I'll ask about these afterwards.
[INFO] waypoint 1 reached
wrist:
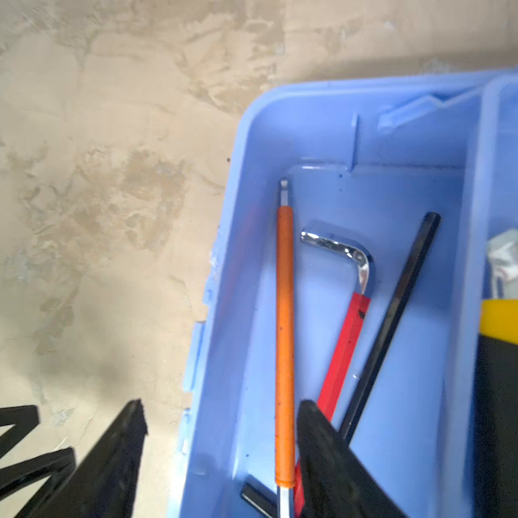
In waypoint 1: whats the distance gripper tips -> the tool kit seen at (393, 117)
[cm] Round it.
Distance is 14 centimetres.
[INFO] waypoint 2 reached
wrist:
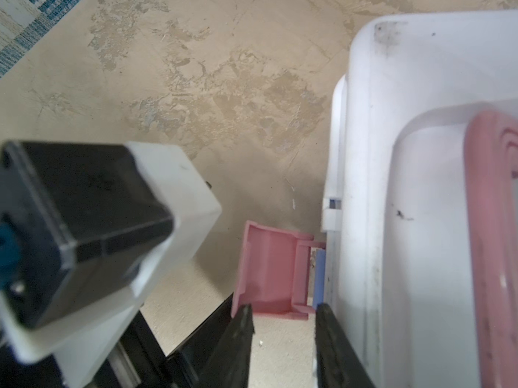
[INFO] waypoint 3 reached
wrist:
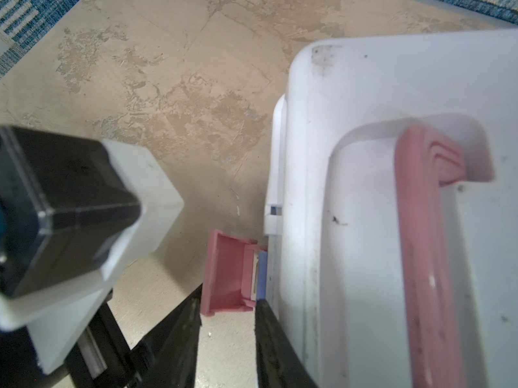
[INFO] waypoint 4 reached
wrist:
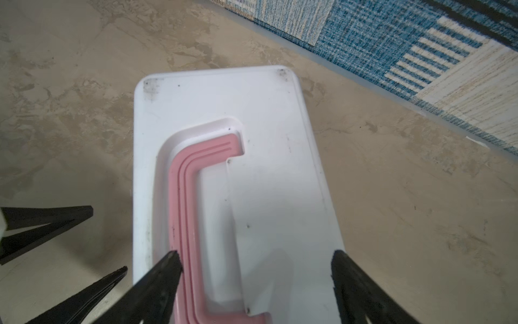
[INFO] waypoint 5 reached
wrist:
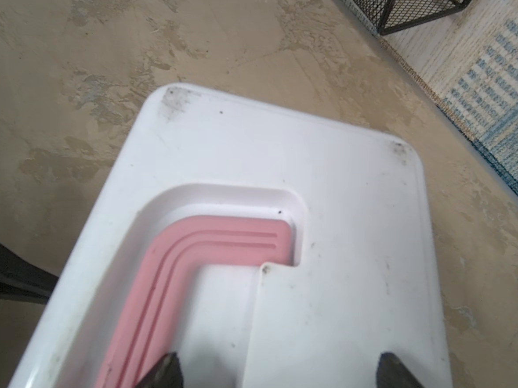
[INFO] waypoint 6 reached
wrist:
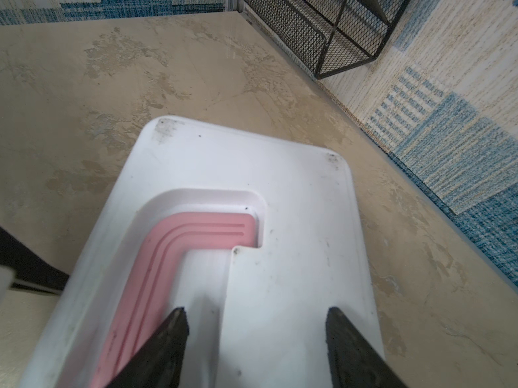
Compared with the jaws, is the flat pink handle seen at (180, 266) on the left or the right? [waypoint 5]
Easy: left.
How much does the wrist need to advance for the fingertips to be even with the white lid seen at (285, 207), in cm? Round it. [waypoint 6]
5 centimetres in the pointing direction.
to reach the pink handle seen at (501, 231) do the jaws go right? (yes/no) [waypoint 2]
Yes
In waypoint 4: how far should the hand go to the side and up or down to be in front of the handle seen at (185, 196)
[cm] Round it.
Move 5 centimetres to the left and 1 centimetre up to align with the handle seen at (185, 196).
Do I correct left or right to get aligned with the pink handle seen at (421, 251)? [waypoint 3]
Right, I think.
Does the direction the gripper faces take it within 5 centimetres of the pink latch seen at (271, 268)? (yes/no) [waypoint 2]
Yes
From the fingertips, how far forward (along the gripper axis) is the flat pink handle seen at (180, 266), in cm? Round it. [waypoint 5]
About 3 centimetres.
